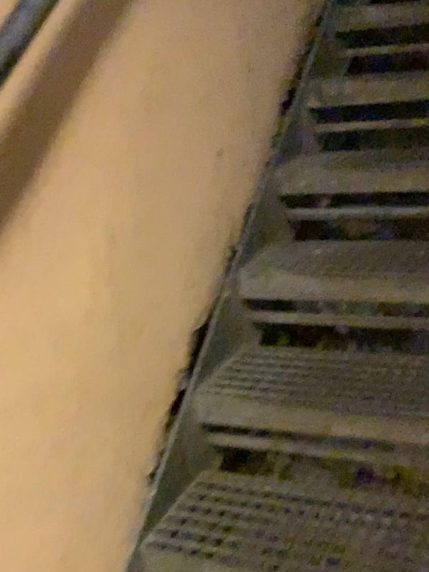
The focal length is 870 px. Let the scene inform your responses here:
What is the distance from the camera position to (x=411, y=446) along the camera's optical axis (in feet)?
5.06

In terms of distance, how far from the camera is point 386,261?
74.5 inches

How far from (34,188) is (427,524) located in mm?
973

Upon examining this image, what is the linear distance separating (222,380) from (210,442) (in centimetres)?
13

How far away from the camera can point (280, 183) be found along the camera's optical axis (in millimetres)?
2118

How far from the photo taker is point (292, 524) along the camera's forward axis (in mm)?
1552

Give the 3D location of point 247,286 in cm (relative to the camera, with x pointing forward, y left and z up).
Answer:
(184, -7, 0)

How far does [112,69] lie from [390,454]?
0.83 meters

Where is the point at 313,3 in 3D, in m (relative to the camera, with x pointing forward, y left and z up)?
(2.66, -0.28, 0.82)

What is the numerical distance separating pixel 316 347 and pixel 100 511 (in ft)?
2.08

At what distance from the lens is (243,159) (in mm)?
2109

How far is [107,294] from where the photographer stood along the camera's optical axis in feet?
4.89

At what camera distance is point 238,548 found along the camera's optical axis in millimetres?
1486

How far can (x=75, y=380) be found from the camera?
1388 millimetres

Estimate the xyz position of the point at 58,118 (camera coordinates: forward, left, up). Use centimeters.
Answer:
(134, 24, 25)

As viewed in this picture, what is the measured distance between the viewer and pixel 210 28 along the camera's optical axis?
1924mm
